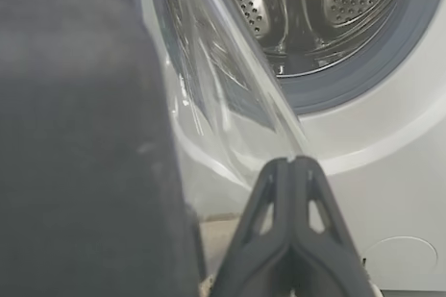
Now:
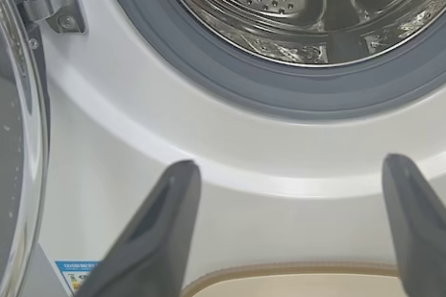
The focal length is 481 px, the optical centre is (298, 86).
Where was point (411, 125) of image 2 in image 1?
[330, 128]
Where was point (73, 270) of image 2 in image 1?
hidden
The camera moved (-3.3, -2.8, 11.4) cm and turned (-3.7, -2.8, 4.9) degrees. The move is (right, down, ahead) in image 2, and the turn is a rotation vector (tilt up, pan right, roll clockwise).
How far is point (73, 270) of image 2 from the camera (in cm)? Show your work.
In image 1: hidden, so can't triangulate
Depth by eye ≈ 49.7 cm
